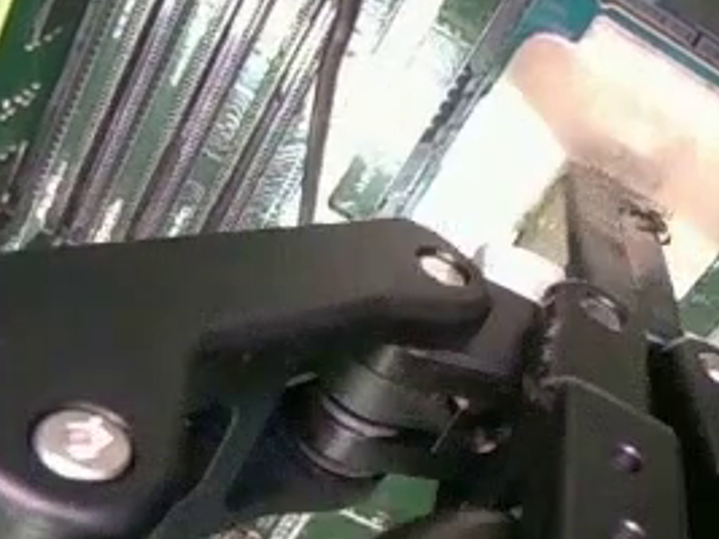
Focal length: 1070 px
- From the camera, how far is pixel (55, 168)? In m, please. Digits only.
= 0.178
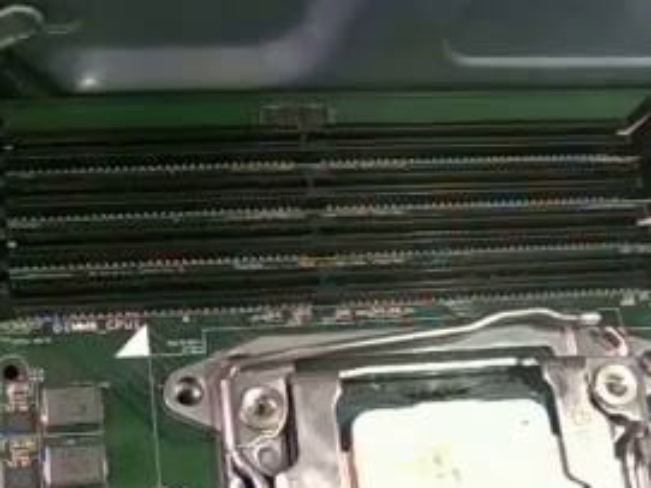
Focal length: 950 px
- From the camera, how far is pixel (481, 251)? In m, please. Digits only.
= 0.202
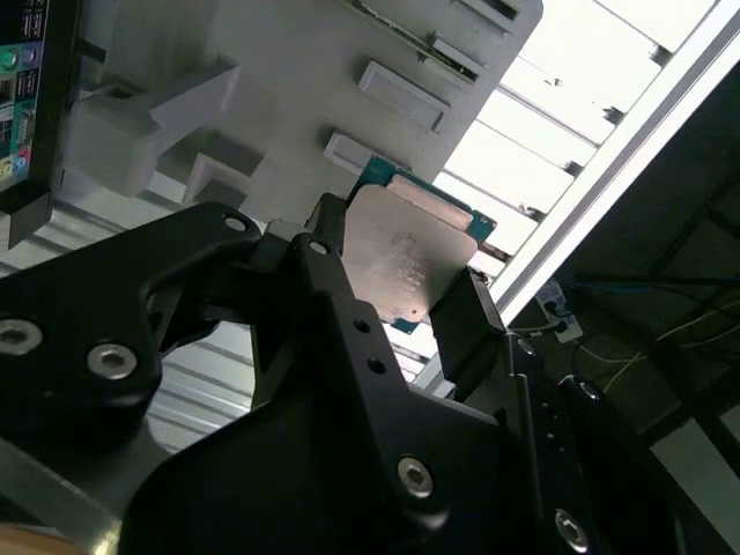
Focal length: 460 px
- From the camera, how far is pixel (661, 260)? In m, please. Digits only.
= 1.222
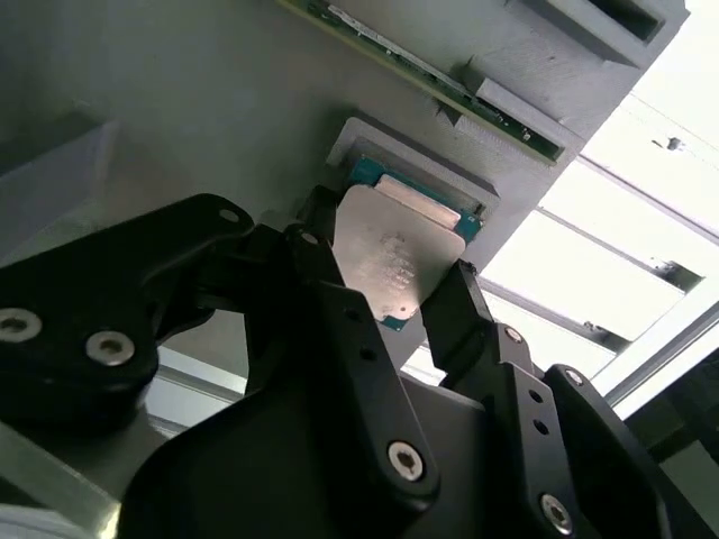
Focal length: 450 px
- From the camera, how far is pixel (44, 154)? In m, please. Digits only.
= 0.121
